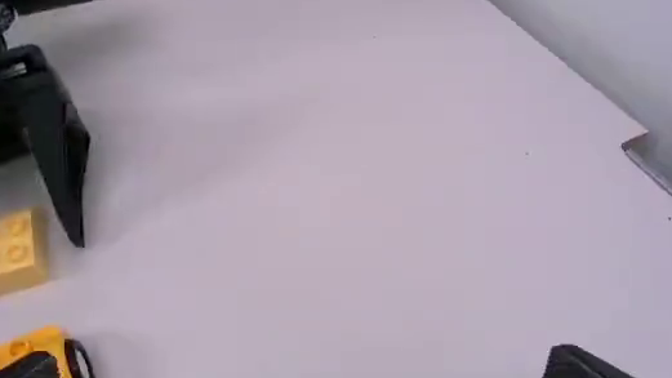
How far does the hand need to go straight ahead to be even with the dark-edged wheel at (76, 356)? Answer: Something like 9.4 centimeters.
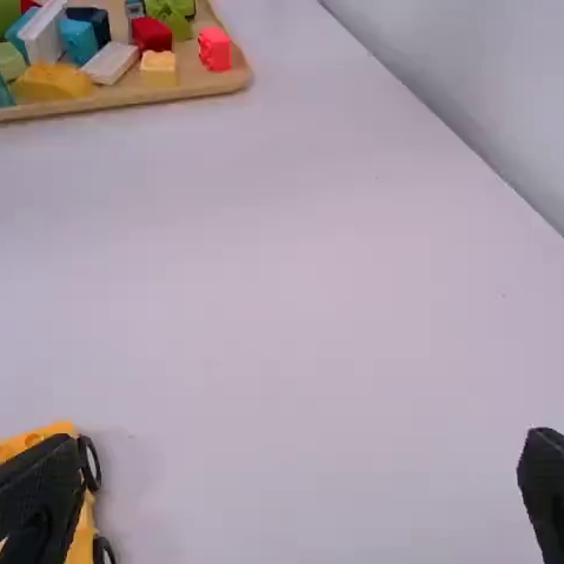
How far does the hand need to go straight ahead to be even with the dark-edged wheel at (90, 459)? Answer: Something like 9.0 centimeters.
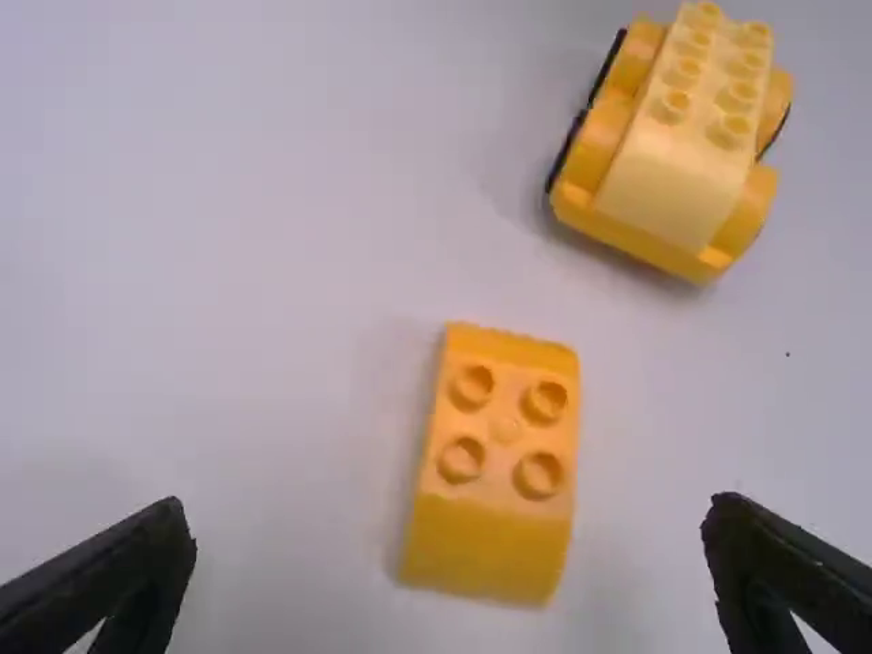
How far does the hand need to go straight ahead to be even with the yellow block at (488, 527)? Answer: Something like 0.8 centimeters.
